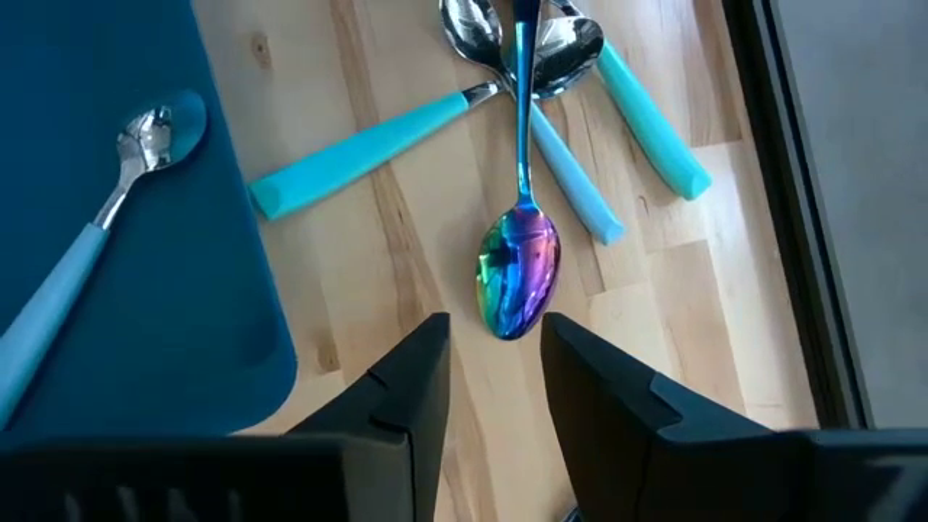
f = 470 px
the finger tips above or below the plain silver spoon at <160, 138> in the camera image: below
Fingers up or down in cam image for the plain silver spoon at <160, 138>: up
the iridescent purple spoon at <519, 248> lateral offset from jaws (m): 0.016 to the right
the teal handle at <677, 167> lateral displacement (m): 0.109 to the right
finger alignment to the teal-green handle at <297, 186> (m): 0.085 to the left, 0.013 up
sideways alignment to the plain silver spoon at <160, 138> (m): 0.141 to the left
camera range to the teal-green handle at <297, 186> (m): 0.213
